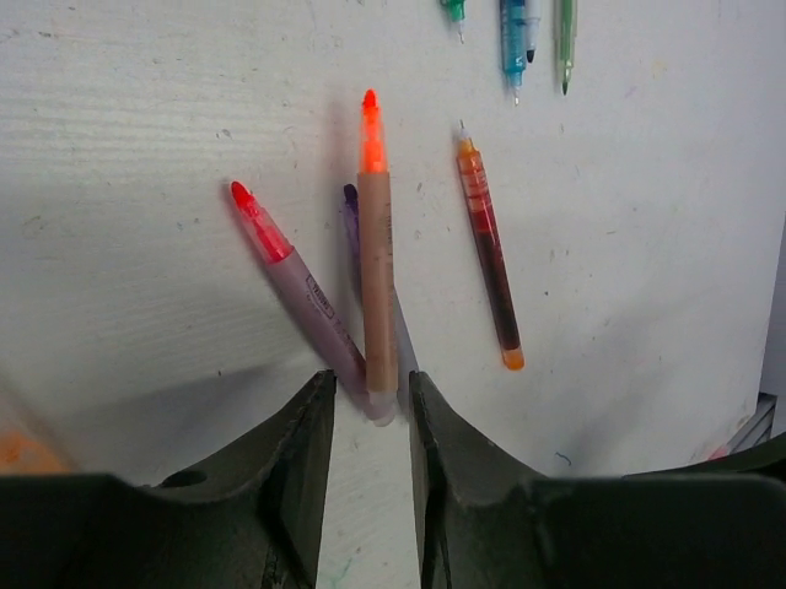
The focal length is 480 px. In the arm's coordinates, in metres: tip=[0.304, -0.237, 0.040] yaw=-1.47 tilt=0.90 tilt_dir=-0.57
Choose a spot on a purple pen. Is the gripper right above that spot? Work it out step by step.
Purple pen: pixel (299, 288)
Where the gripper would land: (334, 358)
Error right in the picture ≈ -0.014 m
Error up in the picture ≈ 0.025 m
Picture right, in the arm's axes = (cos(yaw), sin(yaw)) = (cos(-1.47), sin(-1.47)) = (0.101, -0.995)
Picture up, in the arm's axes = (-sin(yaw), cos(yaw)) = (0.995, 0.101)
Move = error right × picture right + error up × picture up = -0.014 × (0.101, -0.995) + 0.025 × (0.995, 0.101) = (0.023, 0.016) m
Goal = tip + move = (0.304, -0.237) + (0.023, 0.016) = (0.327, -0.221) m
Length of the move = √(0.023² + 0.016²) = 0.028 m
Lined up (within 0.02 m)? 0.028 ≥ 0.02, so no
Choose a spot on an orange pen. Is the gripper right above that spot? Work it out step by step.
Orange pen: pixel (377, 288)
Where the gripper would land: (334, 358)
Error right in the picture ≈ 0.011 m
Error up in the picture ≈ 0.025 m
Picture right, in the arm's axes = (cos(yaw), sin(yaw)) = (cos(-1.47), sin(-1.47)) = (0.101, -0.995)
Picture up, in the arm's axes = (-sin(yaw), cos(yaw)) = (0.995, 0.101)
Move = error right × picture right + error up × picture up = 0.011 × (0.101, -0.995) + 0.025 × (0.995, 0.101) = (0.026, -0.008) m
Goal = tip + move = (0.304, -0.237) + (0.026, -0.008) = (0.330, -0.245) m
Length of the move = √(0.026² + (-0.008)²) = 0.027 m
Lined up (within 0.02 m)? 0.027 ≥ 0.02, so no
